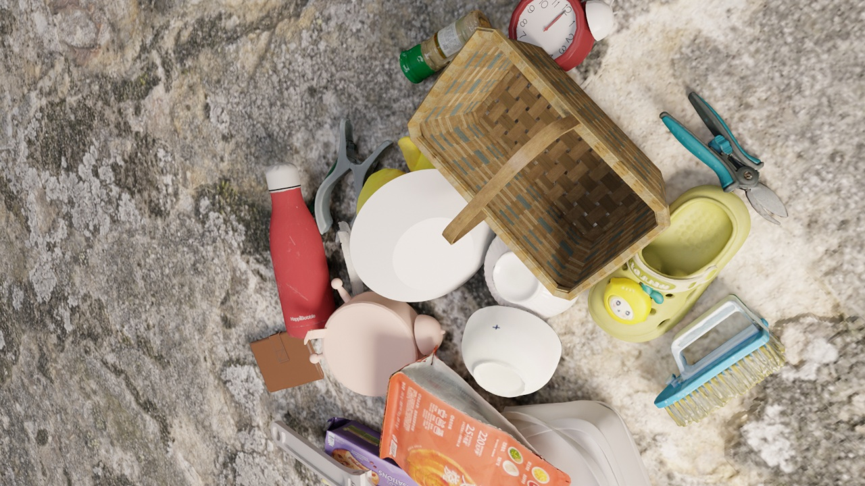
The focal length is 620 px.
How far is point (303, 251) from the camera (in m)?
0.815
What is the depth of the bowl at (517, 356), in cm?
69.7
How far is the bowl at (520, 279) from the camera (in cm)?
69.6
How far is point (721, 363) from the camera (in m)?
0.588
